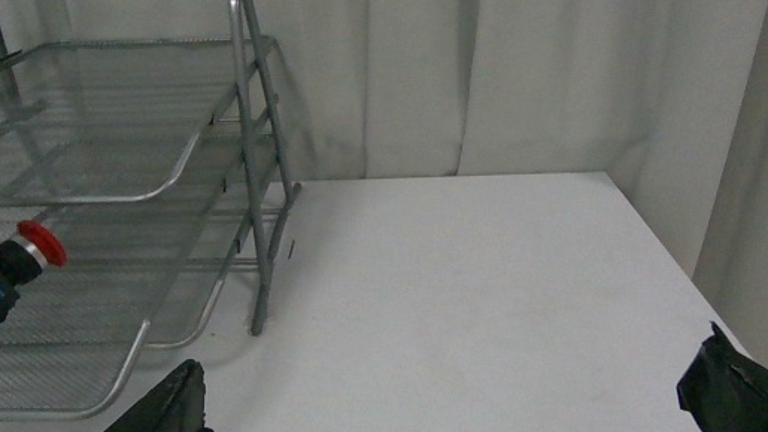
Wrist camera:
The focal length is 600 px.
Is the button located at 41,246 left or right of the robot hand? Left.
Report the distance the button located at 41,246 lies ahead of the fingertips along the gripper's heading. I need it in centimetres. 23.8 cm.
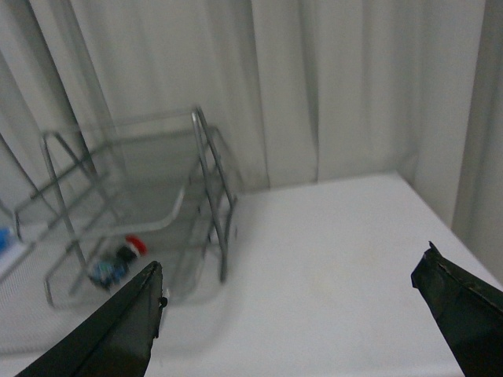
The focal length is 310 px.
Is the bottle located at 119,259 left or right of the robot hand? Left.
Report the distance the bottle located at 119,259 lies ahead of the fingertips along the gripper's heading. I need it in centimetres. 25.1 cm.
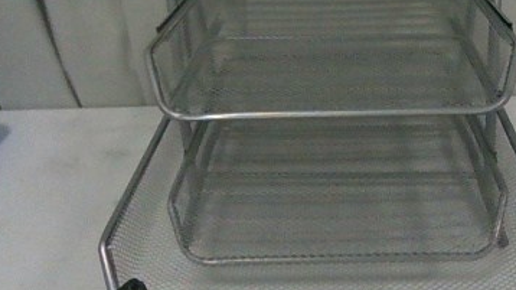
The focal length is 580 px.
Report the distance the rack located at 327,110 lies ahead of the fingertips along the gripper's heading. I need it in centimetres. 23.8 cm.
